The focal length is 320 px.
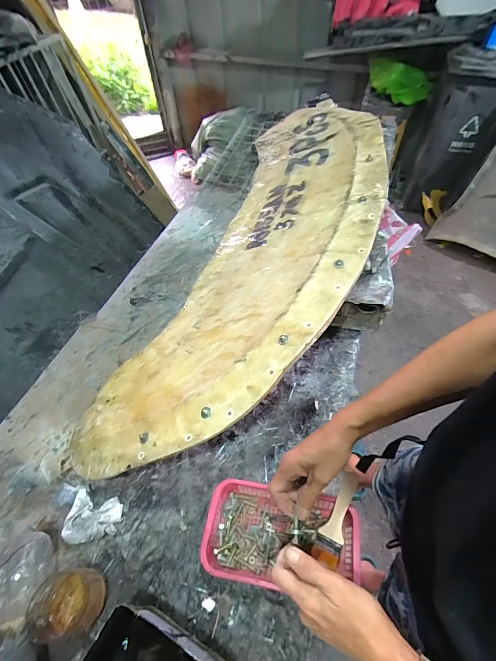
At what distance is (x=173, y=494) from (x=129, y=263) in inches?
56.66

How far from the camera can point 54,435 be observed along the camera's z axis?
0.650 metres

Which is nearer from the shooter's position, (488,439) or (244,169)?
(488,439)

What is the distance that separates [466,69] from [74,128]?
1948 mm

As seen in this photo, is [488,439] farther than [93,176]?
No

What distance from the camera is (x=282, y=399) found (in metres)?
0.669

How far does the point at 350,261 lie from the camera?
544mm

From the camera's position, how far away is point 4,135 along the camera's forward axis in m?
1.295

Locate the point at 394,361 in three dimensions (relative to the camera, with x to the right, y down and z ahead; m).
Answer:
(0.739, 0.156, 1.602)

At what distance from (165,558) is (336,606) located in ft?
1.087

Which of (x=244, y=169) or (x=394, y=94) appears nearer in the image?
(x=244, y=169)

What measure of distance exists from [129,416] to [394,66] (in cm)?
236.4

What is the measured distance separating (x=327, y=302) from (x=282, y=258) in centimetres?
16.5

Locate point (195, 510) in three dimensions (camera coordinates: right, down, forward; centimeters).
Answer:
(-9.3, 32.3, 56.8)

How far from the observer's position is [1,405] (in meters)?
1.121

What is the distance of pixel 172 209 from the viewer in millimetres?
2213

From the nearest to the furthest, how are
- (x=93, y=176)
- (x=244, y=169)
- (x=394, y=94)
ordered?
(x=244, y=169)
(x=93, y=176)
(x=394, y=94)

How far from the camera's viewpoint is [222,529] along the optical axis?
0.527 meters

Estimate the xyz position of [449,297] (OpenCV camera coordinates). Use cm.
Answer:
(119.3, -19.4, 187.7)

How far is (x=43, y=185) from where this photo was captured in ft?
4.699

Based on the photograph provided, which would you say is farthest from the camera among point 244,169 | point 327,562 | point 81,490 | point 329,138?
point 244,169

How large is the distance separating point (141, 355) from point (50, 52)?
5.366 ft

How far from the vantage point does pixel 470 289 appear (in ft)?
6.258
